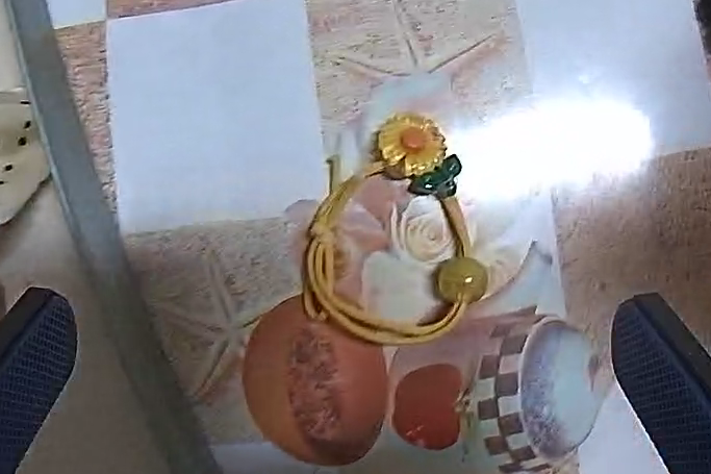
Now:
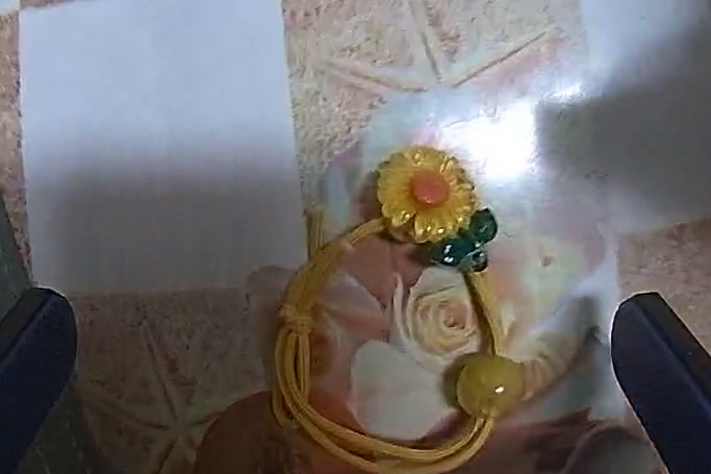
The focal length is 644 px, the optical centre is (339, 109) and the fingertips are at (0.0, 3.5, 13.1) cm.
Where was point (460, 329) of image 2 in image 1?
[439, 241]
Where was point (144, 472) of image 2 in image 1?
[202, 371]
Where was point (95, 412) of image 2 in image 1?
[165, 323]
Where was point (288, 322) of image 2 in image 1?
[318, 236]
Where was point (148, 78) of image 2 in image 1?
[209, 68]
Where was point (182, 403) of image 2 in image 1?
[235, 309]
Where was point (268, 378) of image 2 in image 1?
[301, 283]
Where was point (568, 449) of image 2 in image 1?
[524, 336]
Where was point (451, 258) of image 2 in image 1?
[430, 187]
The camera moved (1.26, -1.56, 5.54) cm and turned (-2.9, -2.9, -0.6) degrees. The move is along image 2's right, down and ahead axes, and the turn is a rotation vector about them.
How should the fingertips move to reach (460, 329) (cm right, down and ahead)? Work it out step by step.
Match in image 1: (439, 241)
Lens distortion: small
Corrected for the turn = (439, 241) rotated by (2.9, 2.9, 0.6) degrees = (470, 210)
Shift in y = 210 − 329 = -119 px
Pixels from centre = 210 − 109 = 101 px
Depth = (focal length × move down − pixels from centre × move ahead) / shift = (644 × (-1.56) − 101 × 5.54) / (-119) = (-1004.64 − 559.54) / (-119) = -1564.18 / (-119) = 13.1 cm
Right of the camera ≈ 2.6 cm
Down from the camera ≈ 4.7 cm
From the fingertips = (right, down, depth) − fingertips = (2.6, 4.7, 13.1) − (0.0, 3.5, 13.1) = (2.6, 1.2, 0.0) cm
Between the fingers? maybe
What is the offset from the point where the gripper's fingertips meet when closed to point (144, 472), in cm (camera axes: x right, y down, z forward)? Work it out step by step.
Match in image 1: (202, 371)
Lens distortion: too large to triangulate
Estimated depth ≈ 12.4 cm
Right of the camera ≈ -4.4 cm
Down from the camera ≈ 8.2 cm
From the fingertips = (right, down, depth) − fingertips = (-4.4, 8.2, 12.4) − (0.0, 3.5, 13.1) = (-4.4, 4.7, -0.7) cm
Between the fingers? no
